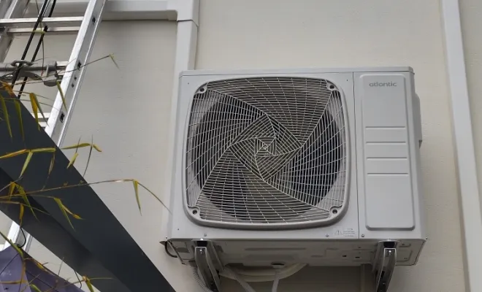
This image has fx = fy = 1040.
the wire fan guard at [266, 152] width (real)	0.52 m.
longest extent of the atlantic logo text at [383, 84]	0.09 m.
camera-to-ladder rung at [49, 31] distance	3.76 m.
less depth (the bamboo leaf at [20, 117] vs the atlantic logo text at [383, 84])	The bamboo leaf.
